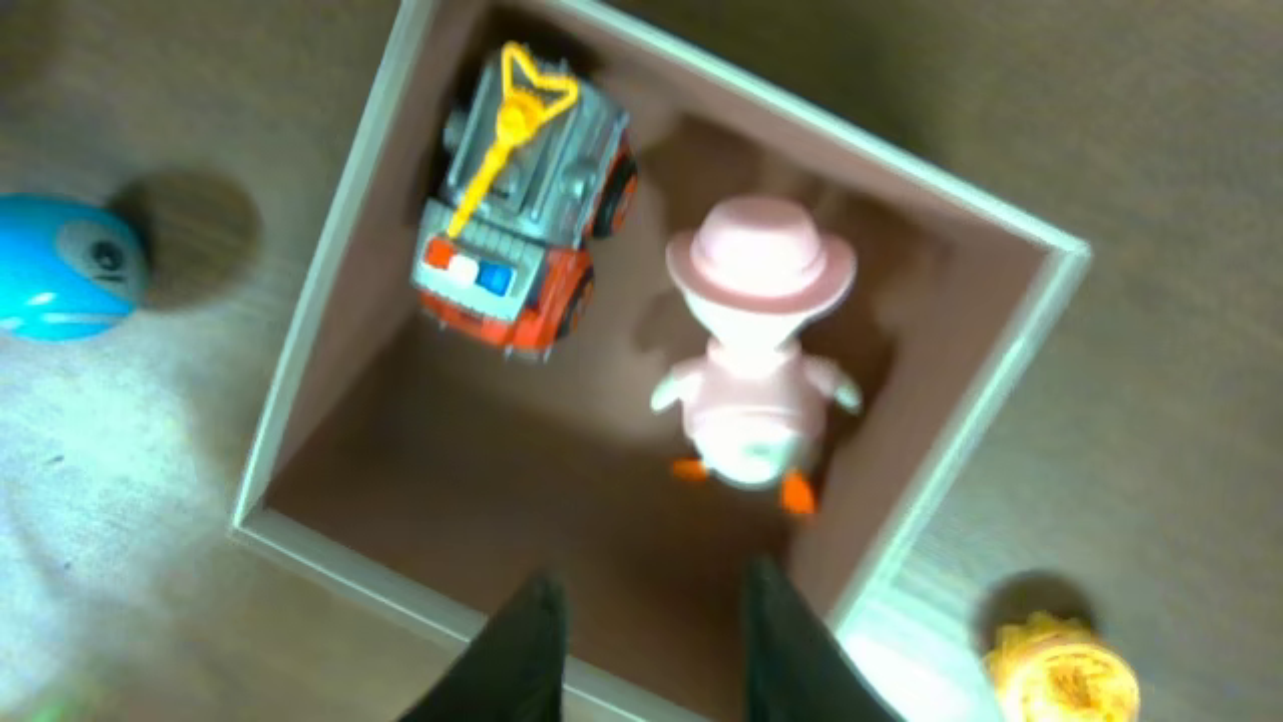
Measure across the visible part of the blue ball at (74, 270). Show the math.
Real size: about 5.4 cm
Opposite edges: (74, 201), (74, 337)
Apparent size = 337 - 201 = 136 px
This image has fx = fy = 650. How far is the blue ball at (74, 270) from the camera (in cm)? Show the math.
Depth = focal length * real size / apparent size = 650 * 5.4 / 136 = 25.8 cm
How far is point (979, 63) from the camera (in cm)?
24.6
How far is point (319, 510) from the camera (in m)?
0.23
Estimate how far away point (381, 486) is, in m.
0.27
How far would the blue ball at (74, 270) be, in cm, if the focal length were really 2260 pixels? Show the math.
Depth = focal length * real size / apparent size = 2260 * 5.4 / 136 = 89.7 cm
